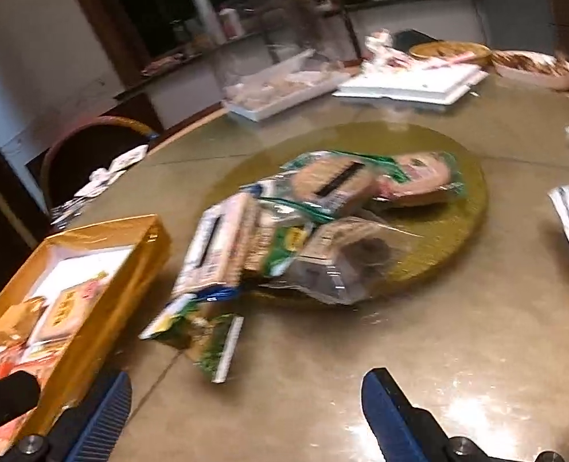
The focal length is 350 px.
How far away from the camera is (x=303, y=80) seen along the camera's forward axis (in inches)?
25.71

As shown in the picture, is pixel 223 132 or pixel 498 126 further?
pixel 223 132

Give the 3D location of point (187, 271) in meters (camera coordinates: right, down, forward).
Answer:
(-0.080, 0.033, 0.284)

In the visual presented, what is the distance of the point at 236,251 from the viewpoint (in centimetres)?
27.4

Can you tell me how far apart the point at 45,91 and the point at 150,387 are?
5.747 ft

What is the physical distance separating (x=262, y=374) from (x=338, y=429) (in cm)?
7.5

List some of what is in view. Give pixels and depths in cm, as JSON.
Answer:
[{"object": "dark round-backed wooden chair", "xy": [93, 156], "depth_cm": 157.3}, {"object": "round glossy stone-topped table", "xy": [304, 454], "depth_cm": 18.9}]

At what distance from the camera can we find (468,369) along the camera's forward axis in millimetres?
200

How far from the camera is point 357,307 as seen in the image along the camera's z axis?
0.272 m

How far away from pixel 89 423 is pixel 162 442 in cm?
18.6

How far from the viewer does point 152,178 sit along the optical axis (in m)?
0.647

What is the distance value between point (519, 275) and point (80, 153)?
6.043ft

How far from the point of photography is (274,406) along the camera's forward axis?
22.3cm

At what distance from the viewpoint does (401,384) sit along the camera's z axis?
208 millimetres

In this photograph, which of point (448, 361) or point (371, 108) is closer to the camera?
point (448, 361)

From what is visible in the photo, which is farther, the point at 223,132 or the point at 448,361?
the point at 223,132

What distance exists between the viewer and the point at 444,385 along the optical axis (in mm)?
198

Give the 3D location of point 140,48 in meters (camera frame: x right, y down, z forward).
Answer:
(-0.657, -0.915, 1.452)
